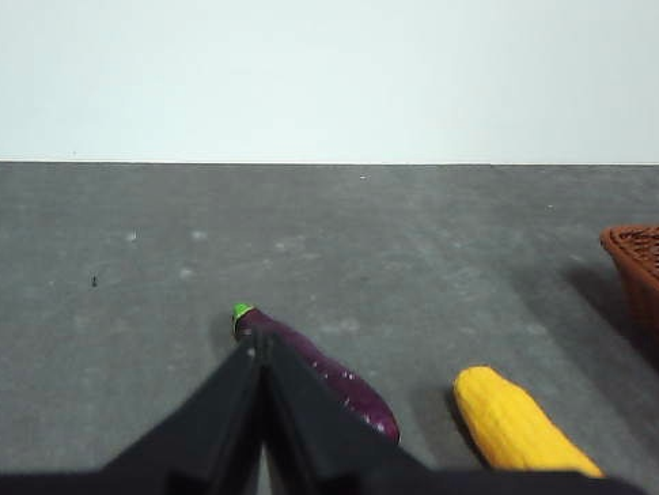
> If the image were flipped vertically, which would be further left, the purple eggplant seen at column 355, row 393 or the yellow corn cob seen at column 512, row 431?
The purple eggplant.
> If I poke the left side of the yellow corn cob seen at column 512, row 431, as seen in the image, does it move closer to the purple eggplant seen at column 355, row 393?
No.
